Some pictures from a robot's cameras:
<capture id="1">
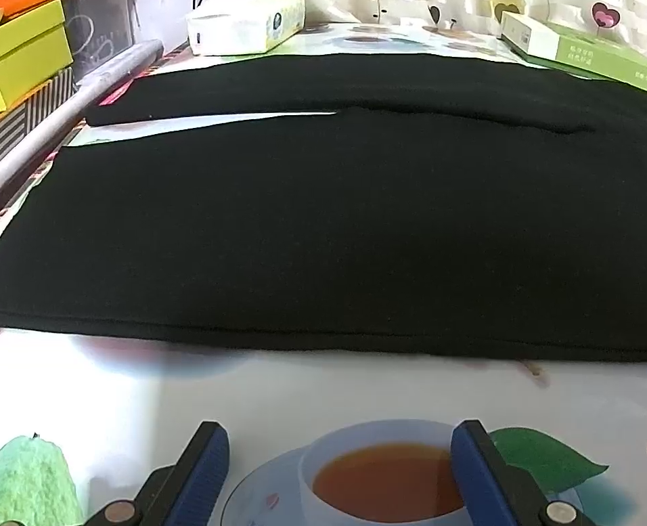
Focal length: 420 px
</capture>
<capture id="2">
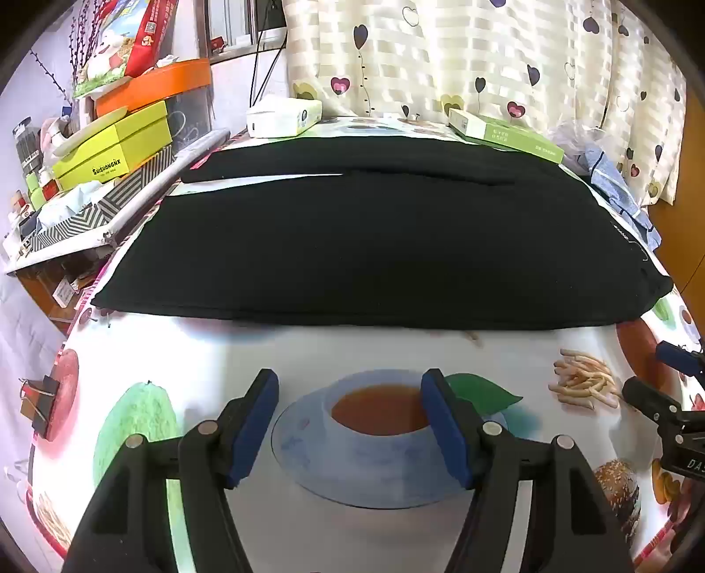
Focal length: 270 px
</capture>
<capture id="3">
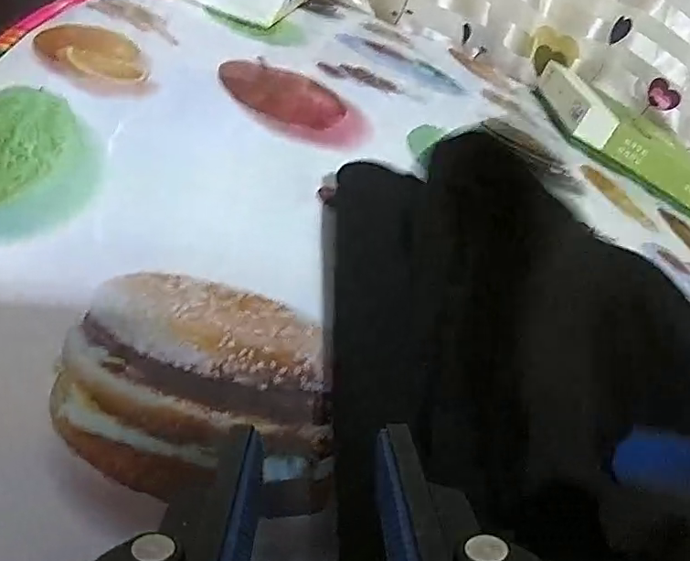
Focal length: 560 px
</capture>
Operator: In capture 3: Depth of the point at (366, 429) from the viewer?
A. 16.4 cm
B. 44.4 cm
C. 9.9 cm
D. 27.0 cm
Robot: A. 16.4 cm
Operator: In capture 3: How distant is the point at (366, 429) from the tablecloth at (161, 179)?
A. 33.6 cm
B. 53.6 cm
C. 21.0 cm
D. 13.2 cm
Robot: D. 13.2 cm
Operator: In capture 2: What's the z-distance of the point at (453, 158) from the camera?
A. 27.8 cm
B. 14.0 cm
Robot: A. 27.8 cm
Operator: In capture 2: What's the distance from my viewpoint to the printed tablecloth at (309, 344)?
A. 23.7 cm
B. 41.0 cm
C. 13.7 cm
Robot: C. 13.7 cm
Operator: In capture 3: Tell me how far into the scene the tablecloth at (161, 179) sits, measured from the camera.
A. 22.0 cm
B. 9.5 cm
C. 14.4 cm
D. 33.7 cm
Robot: A. 22.0 cm
